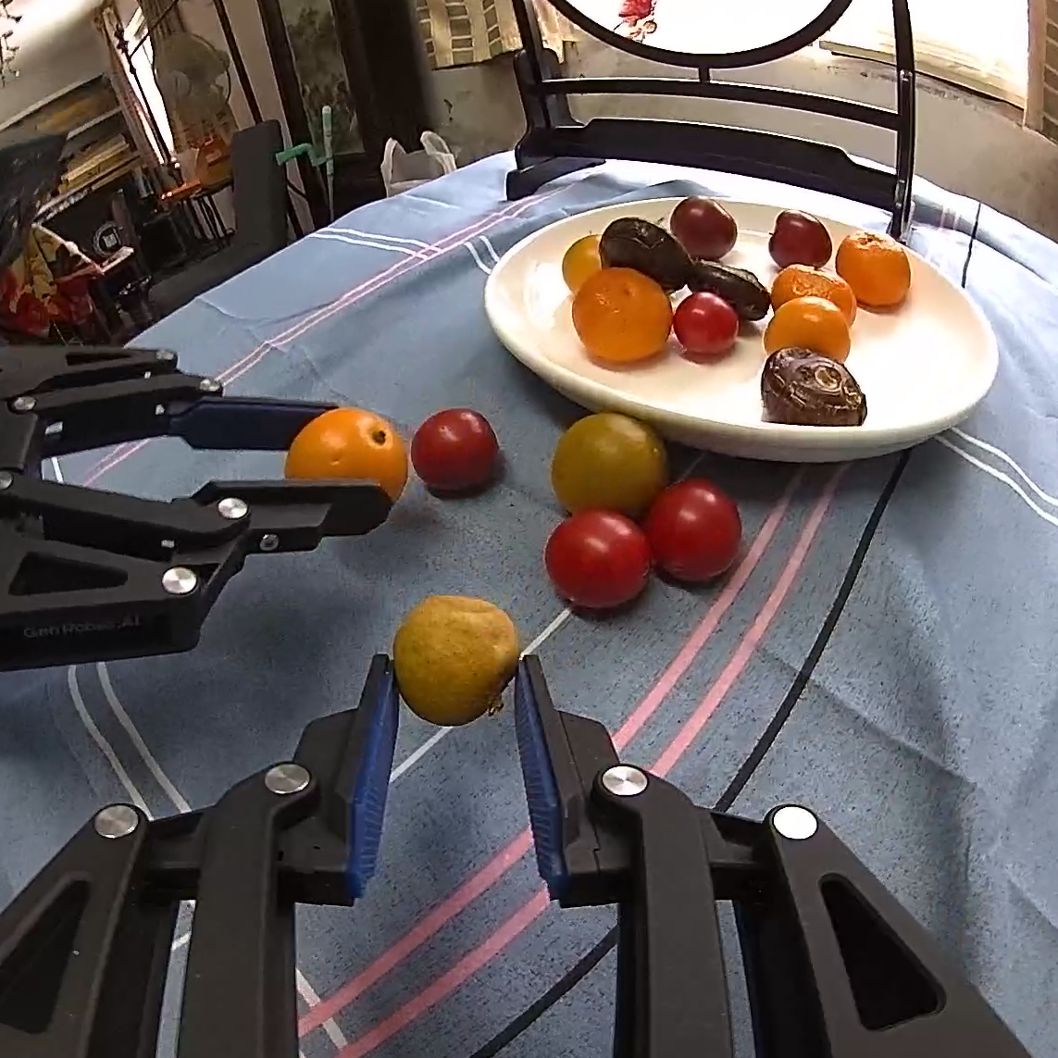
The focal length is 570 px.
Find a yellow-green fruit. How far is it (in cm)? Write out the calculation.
Location: (455, 648)
Edge pixels: (455, 596), (455, 725)
Apparent span = 725 - 596 = 129 px
Actual span: about 2.7 cm
Distance from the camera = focal length * actual span / apparent span = 570 * 2.7 / 129 = 11.9 cm
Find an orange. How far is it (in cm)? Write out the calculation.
Location: (348, 443)
Edge pixels: (294, 437), (407, 462)
Apparent span = sqrt((407 - 294)^2 + (462 - 437)^2) = 116 px
Actual span: about 3.6 cm
Distance from the camera = focal length * actual span / apparent span = 570 * 3.6 / 116 = 17.7 cm
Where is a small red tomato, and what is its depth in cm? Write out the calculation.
Location: (594, 552)
Edge pixels: (552, 582), (644, 536)
Apparent span = sqrt((644 - 552)^2 + (582 - 536)^2) = 103 px
Actual span: about 3.0 cm
Distance from the camera = focal length * actual span / apparent span = 570 * 3.0 / 103 = 16.6 cm
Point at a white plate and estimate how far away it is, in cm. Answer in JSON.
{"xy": [924, 359], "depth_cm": 19.5}
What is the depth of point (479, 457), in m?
0.204
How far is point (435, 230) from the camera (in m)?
0.422
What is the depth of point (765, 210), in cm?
28.8
